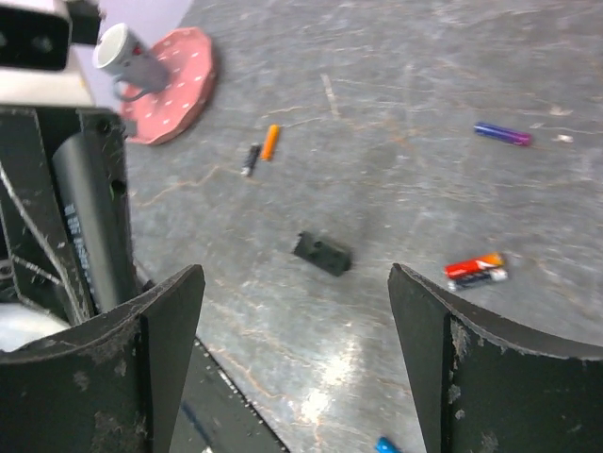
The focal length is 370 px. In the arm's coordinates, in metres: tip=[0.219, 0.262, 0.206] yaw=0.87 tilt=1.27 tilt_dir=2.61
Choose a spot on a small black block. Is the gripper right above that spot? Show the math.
Small black block: at (322, 253)
Spot straight below the gripper: (409, 316)
Error right in the image ≈ -0.076 m
Error up in the image ≈ 0.065 m
Image right, in the arm's axes = (cos(yaw), sin(yaw)) = (cos(0.87), sin(0.87)) = (0.645, 0.764)
Image up, in the arm's axes = (-sin(yaw), cos(yaw)) = (-0.764, 0.645)
Move = error right × image right + error up × image up = -0.076 × (0.645, 0.764) + 0.065 × (-0.764, 0.645) = (-0.099, -0.016) m
Target = tip + move = (0.219, 0.262) + (-0.099, -0.016) = (0.120, 0.246) m
Distance to move = √((-0.099)² + (-0.016)²) = 0.100 m
Lined up (within 0.02 m)? 0.100 ≥ 0.02, so no
